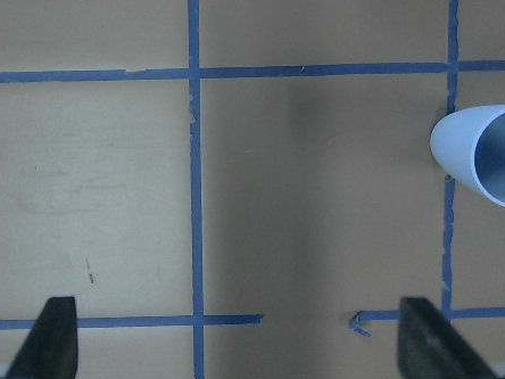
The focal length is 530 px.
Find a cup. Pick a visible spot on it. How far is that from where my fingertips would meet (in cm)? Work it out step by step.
Where the fingertips would meet: at (233, 309), depth ≈ 16.0 cm
Cup: at (494, 147), depth ≈ 48.6 cm
Forward = object depth − fingertip depth = 48.6 − 16.0 = 32.6 cm
Right of the fingertips ≈ 26.5 cm
Down from the fingertips ≈ -3.1 cm
Distance = √(forward² + right² + down²) = √(32.6² + 26.5² + (-3.1)²) = 42.1 cm
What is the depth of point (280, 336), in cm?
51.4
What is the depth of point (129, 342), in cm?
51.4
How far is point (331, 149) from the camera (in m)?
0.498
